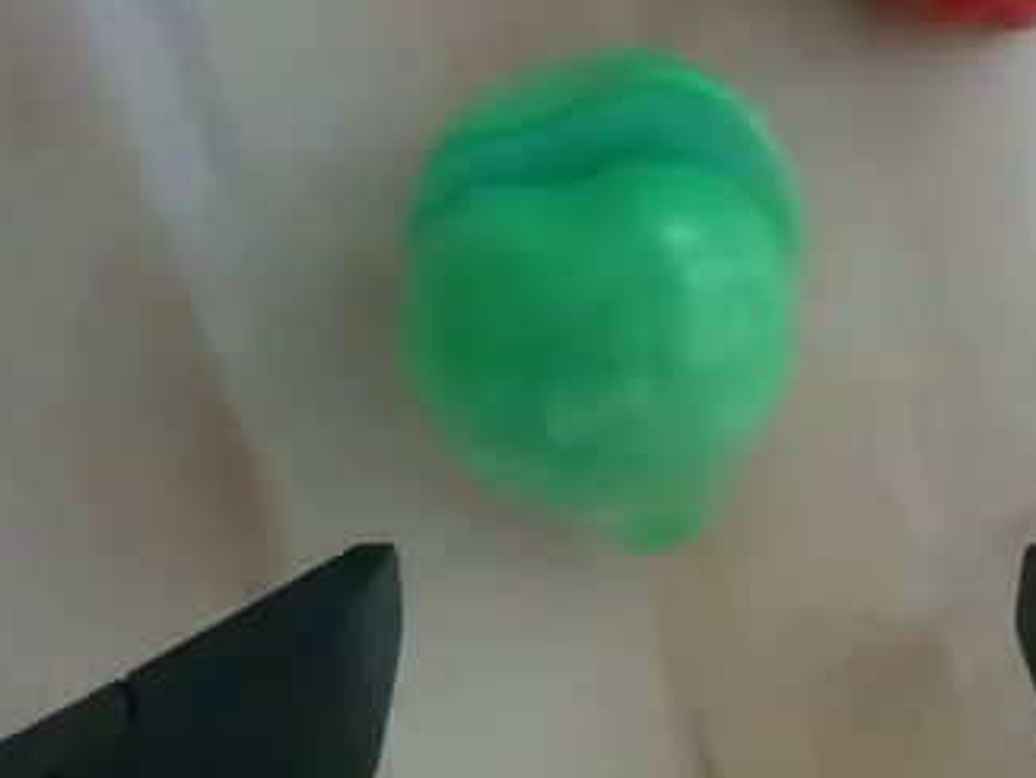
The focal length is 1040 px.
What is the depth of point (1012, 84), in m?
0.163
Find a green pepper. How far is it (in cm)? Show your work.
Pixel: (595, 296)
Edges: (505, 490), (698, 72)
Size in pixels = sqrt((698 - 505)^2 + (490 - 72)^2) = 460 px
Physical size: about 5.2 cm
Depth = focal length * physical size / size in pixels = 1040 * 5.2 / 460 = 11.8 cm
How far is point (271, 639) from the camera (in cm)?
8.0
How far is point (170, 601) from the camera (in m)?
0.143
